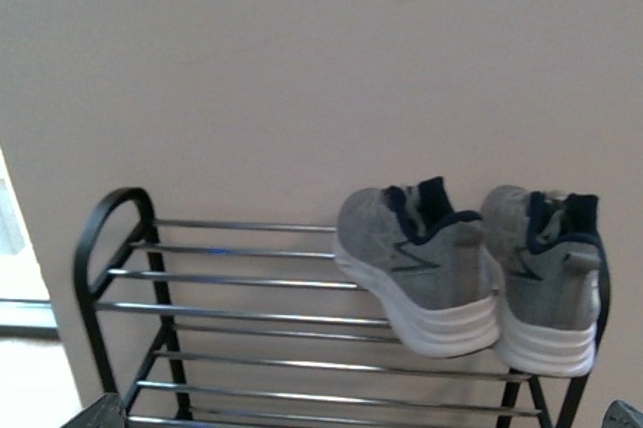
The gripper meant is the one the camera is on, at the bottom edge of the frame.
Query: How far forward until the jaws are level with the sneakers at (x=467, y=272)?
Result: 290 millimeters
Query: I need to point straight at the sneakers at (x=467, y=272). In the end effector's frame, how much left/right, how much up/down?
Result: right 100 millimeters; down 130 millimeters
